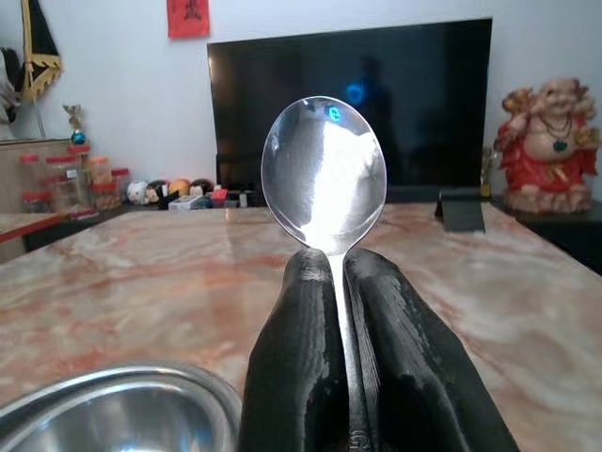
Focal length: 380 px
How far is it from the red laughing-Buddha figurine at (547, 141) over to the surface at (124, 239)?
The direct distance between the red laughing-Buddha figurine at (547, 141) and the surface at (124, 239) works out to 1369 mm.

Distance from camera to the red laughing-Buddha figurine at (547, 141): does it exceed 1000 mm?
yes

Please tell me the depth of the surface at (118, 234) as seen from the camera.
The surface at (118, 234) appears at a camera distance of 773 mm.

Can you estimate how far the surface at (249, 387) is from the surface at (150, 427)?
Between the surface at (150, 427) and the surface at (249, 387), the distance is 205 mm.

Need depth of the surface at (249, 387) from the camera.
Seen from the camera, the surface at (249, 387) lies at a depth of 62 mm.

